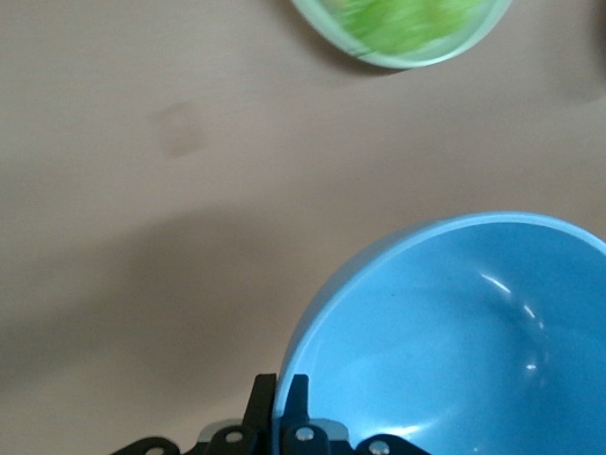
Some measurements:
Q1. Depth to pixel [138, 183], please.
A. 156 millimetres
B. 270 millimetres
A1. B. 270 millimetres

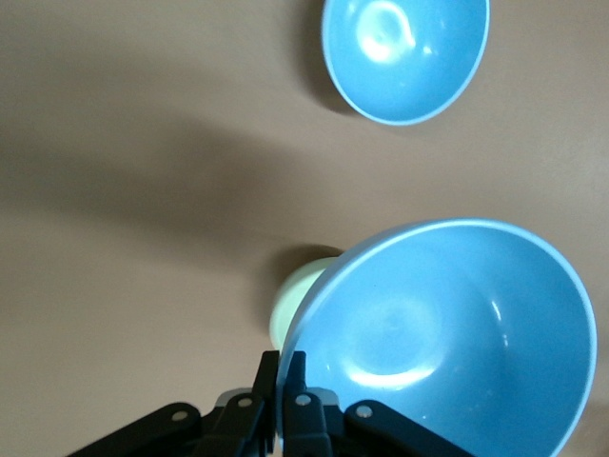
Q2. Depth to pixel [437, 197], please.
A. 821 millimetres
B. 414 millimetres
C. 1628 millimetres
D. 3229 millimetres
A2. B. 414 millimetres

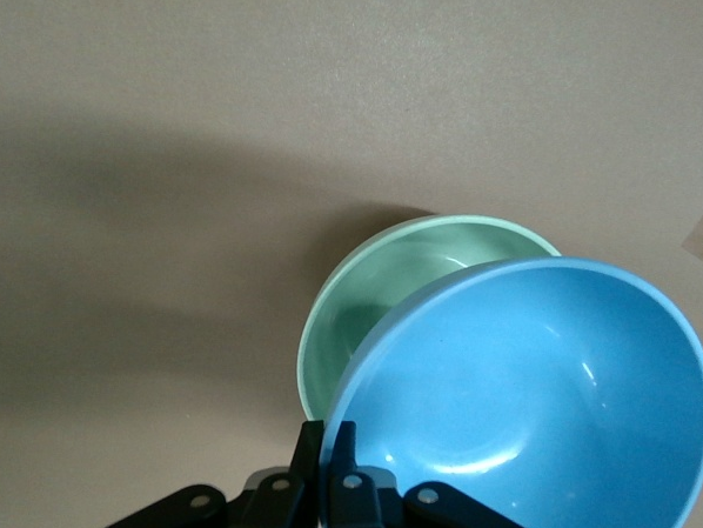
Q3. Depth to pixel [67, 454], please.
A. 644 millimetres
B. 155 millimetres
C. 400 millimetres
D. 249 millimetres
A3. D. 249 millimetres

